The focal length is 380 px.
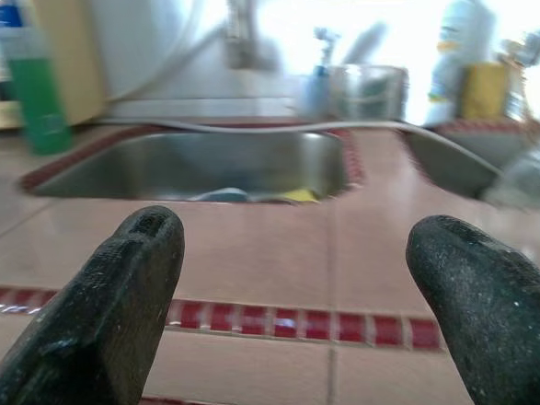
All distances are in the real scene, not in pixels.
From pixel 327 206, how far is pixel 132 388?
0.291m

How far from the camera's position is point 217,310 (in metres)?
0.229

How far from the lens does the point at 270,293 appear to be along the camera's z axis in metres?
0.239

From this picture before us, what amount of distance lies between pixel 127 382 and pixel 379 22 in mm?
705

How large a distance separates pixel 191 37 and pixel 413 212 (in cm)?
55.4

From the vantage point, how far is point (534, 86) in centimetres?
59.1

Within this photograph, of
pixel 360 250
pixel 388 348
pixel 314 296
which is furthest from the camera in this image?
pixel 360 250

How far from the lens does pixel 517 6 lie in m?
0.601

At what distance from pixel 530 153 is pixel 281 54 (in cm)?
44.5

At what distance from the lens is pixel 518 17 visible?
1.991 feet

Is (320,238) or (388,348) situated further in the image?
(320,238)

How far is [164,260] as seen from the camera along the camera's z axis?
0.086 metres

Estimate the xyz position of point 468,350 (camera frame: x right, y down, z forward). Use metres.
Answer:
(0.041, 0.030, 0.075)

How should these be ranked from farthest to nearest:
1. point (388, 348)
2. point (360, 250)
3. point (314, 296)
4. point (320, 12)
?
point (320, 12) > point (360, 250) > point (314, 296) > point (388, 348)

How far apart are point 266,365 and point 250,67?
1.950ft

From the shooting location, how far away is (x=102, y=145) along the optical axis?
0.601m

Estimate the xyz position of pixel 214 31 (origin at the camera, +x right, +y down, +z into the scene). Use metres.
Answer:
(-0.103, -0.317, 0.679)

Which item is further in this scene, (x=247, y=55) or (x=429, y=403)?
(x=247, y=55)

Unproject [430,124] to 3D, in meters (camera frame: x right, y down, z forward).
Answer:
(0.265, -0.129, 0.607)

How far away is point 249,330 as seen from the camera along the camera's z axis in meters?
0.218

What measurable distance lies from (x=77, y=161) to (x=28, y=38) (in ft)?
0.566

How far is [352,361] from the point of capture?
0.211 meters

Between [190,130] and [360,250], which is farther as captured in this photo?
[190,130]
